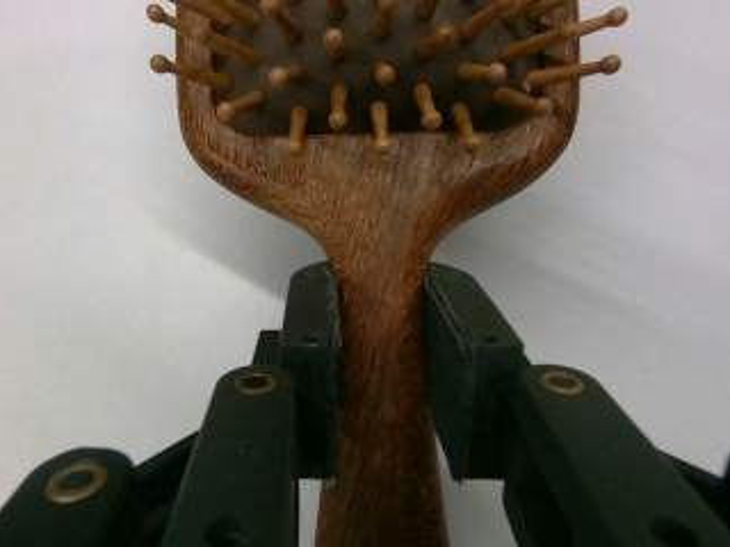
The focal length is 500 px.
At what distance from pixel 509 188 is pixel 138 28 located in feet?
0.484

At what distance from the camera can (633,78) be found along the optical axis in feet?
0.540

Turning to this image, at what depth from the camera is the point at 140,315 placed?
138 millimetres

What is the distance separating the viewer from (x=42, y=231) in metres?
0.145

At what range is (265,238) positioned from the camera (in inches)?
5.74

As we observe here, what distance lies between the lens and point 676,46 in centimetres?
16.8

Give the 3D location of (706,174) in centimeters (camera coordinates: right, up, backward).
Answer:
(10.2, 3.0, -15.5)

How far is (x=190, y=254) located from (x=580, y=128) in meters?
0.126

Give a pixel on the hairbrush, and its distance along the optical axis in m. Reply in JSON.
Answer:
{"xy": [382, 206], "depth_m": 0.088}

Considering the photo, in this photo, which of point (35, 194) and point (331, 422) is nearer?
point (331, 422)

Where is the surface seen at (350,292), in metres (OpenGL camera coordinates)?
(-0.003, -0.003, -0.088)

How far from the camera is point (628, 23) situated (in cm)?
17.1

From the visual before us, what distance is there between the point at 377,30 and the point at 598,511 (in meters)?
0.076

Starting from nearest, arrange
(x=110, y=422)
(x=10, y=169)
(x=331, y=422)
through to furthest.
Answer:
(x=331, y=422)
(x=110, y=422)
(x=10, y=169)

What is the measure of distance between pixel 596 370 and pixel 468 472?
0.078 m

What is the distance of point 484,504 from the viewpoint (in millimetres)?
125

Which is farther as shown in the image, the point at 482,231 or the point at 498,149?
the point at 482,231

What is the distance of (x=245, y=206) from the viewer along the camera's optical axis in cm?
14.9
